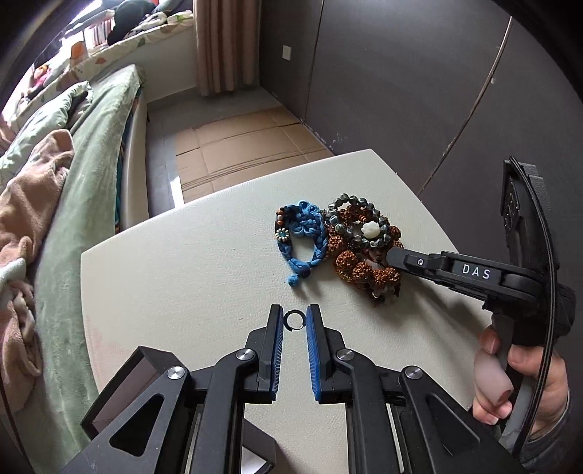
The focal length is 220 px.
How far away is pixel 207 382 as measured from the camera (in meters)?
0.066

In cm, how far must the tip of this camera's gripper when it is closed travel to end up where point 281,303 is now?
6.5

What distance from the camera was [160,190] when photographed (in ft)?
2.625

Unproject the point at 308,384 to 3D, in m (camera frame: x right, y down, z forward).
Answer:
(0.012, 0.108, 0.163)

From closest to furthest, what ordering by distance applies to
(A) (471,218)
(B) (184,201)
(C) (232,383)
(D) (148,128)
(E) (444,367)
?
(C) (232,383)
(E) (444,367)
(A) (471,218)
(B) (184,201)
(D) (148,128)

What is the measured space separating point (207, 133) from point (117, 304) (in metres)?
1.099

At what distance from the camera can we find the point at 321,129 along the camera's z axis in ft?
3.112

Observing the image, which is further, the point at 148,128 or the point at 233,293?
the point at 148,128

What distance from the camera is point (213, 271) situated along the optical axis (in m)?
0.201

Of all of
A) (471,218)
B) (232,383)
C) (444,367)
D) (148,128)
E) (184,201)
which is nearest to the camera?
(232,383)

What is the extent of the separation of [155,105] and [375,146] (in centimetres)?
144.2

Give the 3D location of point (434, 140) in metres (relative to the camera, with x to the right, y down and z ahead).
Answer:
(0.396, -0.316, 0.480)

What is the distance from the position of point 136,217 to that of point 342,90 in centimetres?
85.1

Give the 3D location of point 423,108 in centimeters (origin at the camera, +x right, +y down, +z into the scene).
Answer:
(36.9, -40.9, 45.3)

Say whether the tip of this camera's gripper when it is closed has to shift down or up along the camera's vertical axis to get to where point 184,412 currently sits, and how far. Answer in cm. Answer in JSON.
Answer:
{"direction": "down", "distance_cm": 1.8}

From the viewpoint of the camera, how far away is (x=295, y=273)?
20.7cm

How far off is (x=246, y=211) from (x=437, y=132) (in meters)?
0.576

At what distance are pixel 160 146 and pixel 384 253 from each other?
1.215m

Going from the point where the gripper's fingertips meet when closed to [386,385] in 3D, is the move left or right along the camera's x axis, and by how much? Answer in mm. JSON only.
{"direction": "right", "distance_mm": 33}

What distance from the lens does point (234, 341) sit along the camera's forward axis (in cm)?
17.4

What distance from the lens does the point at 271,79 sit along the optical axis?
1.142 metres

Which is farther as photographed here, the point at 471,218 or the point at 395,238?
the point at 471,218

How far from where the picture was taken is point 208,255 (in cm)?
20.8

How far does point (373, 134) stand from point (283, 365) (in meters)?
0.791

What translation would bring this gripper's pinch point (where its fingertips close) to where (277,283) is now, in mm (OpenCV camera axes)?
(-14, -7, 71)

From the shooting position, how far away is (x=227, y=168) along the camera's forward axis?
0.873 m

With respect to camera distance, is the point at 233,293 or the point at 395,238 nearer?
the point at 233,293
